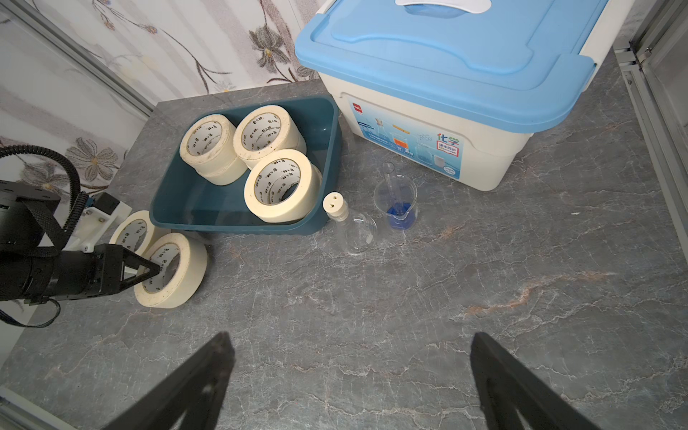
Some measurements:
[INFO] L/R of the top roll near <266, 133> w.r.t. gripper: left
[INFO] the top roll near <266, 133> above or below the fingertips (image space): above
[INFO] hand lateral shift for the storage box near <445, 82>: 89 mm to the right
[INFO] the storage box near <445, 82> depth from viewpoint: 232 mm
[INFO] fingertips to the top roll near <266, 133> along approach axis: 418 mm
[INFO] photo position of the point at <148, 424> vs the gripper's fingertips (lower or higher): lower
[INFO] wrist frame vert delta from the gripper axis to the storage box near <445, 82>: 85 mm up
